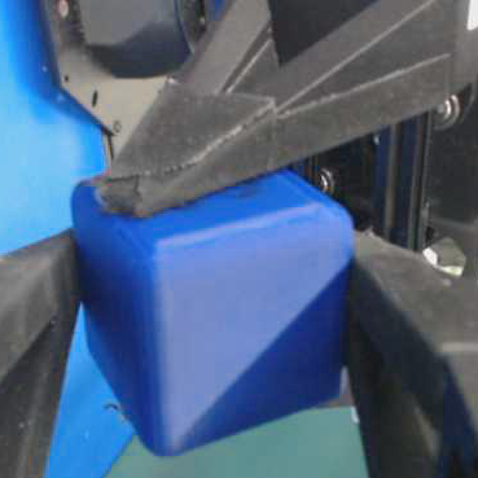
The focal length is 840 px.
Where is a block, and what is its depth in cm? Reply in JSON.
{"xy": [216, 323], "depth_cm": 13.5}
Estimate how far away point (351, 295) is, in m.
0.13
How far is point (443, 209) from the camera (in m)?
0.23
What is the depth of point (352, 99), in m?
0.16
